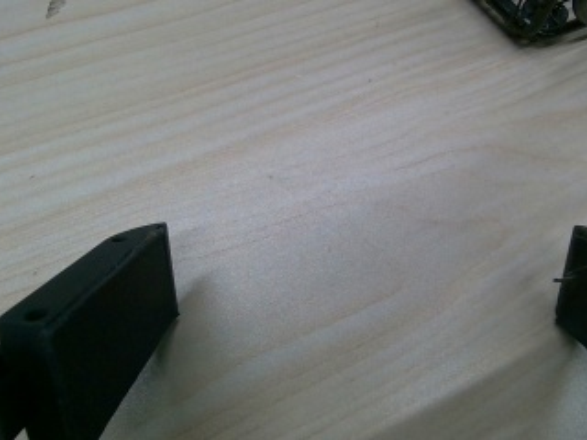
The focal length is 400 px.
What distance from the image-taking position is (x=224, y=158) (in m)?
0.123

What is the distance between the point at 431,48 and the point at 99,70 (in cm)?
11.6

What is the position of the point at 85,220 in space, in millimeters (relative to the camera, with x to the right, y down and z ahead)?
(-58, 0, 117)

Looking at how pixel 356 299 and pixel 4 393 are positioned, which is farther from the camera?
pixel 356 299

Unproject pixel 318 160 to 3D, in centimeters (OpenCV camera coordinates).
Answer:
(0.8, -1.8, 11.9)

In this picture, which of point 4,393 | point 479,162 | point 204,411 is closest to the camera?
point 4,393

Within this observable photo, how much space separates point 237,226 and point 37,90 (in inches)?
3.48

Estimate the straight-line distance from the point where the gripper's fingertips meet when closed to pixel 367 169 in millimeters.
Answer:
23

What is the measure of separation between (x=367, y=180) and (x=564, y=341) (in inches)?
2.55

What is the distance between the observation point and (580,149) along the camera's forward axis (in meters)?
0.113

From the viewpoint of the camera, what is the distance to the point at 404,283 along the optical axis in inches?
3.95

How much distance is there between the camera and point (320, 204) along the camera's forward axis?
11.3 cm

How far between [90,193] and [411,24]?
0.122 meters

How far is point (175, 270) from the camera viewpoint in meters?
0.108

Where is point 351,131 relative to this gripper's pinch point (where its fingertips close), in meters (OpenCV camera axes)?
(-0.002, -0.035, 0.011)

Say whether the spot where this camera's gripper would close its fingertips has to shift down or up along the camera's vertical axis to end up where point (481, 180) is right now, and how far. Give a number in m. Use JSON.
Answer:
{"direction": "up", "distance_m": 0.019}

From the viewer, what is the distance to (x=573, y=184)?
108mm

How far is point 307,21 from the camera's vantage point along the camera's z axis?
14.6 cm

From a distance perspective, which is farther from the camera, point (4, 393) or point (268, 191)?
point (268, 191)

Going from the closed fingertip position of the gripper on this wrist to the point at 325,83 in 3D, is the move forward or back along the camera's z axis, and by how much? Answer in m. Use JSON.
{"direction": "forward", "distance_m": 0.020}

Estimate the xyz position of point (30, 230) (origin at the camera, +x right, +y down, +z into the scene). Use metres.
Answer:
(-0.073, 0.003, 0.118)

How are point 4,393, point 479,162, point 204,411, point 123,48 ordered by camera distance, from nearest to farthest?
point 4,393
point 204,411
point 479,162
point 123,48

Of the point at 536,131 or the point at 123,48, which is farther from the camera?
the point at 123,48

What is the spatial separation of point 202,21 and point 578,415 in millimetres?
167

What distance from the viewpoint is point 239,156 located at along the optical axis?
4.81 inches

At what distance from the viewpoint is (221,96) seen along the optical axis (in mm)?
134
